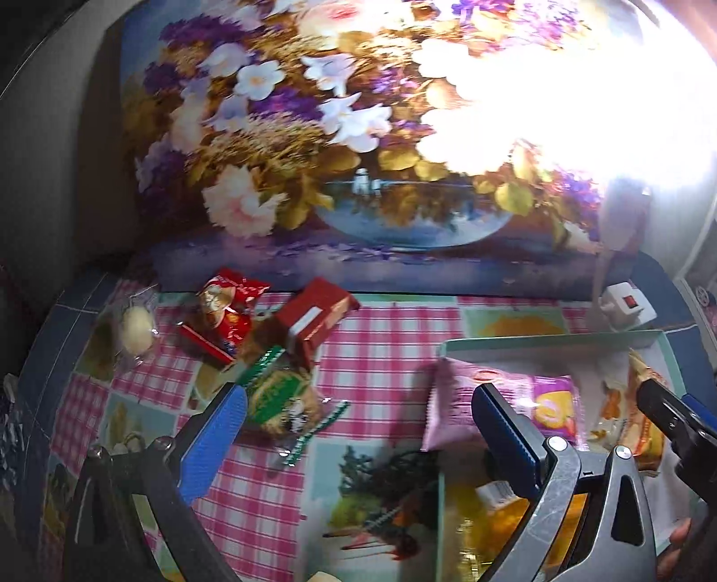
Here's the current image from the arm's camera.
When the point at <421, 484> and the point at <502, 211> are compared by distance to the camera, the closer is the point at <421, 484>.
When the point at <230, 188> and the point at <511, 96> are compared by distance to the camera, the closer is the point at <511, 96>.
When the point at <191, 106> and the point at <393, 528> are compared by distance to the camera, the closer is the point at <393, 528>.
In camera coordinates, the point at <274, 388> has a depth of 18.9 centimeters.
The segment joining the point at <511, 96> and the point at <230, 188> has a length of 26.1 centimeters.
